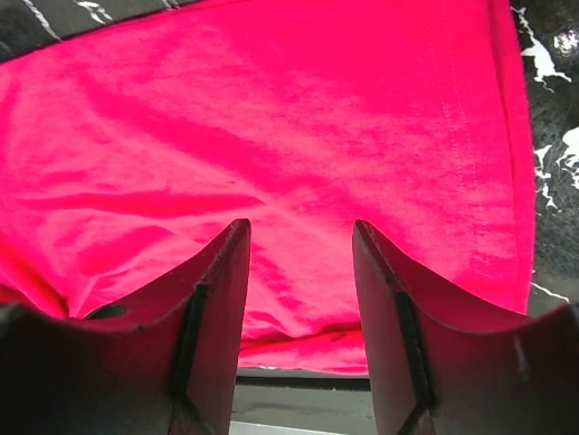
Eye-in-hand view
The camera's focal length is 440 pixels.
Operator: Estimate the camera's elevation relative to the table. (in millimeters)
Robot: 157mm.
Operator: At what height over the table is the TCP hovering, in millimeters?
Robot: 70mm.
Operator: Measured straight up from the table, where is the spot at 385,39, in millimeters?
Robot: 0mm.
